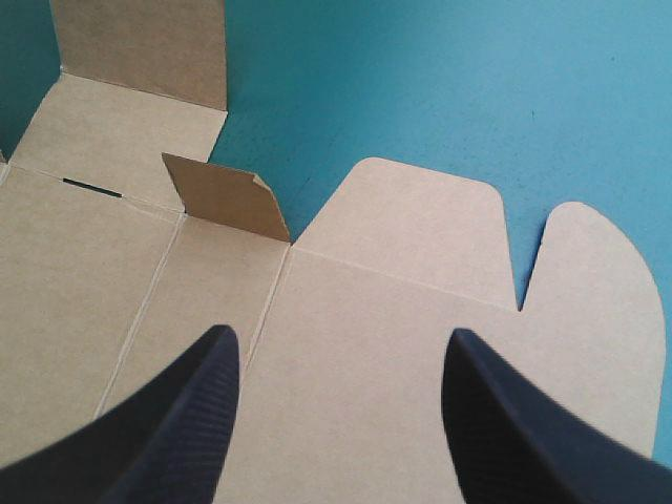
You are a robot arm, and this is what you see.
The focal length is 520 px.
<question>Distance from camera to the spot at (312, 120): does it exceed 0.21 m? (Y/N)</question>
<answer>Y</answer>
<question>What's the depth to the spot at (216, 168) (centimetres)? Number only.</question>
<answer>35</answer>
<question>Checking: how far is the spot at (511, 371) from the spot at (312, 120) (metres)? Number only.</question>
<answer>0.39</answer>
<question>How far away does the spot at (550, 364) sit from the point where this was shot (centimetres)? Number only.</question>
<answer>38</answer>
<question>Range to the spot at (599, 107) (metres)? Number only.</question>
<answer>0.44</answer>
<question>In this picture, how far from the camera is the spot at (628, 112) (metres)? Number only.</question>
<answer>0.44</answer>
